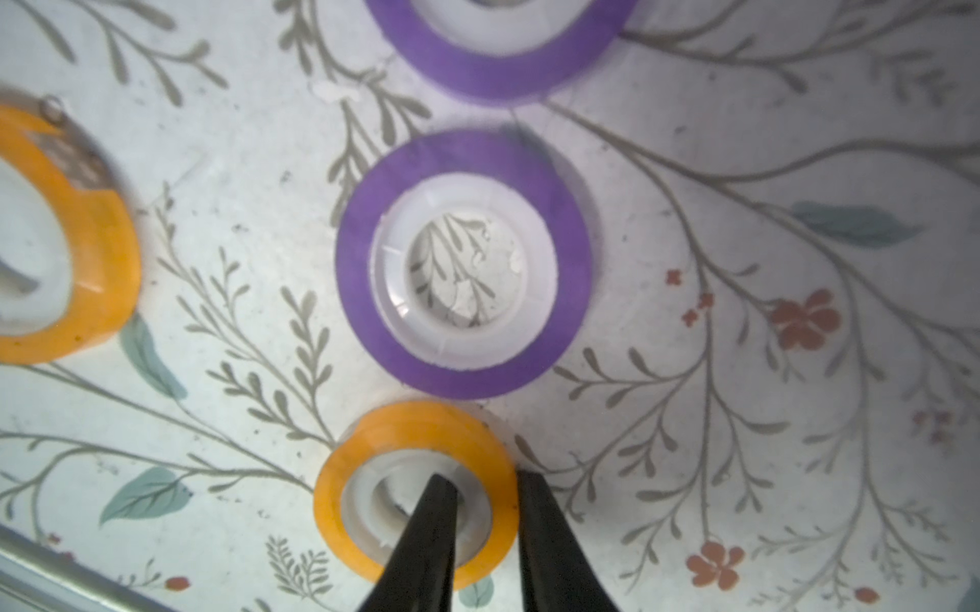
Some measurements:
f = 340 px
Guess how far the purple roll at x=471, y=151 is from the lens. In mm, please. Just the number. 69
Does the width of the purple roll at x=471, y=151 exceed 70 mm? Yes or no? no
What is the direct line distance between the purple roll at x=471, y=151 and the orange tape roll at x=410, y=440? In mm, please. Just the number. 65
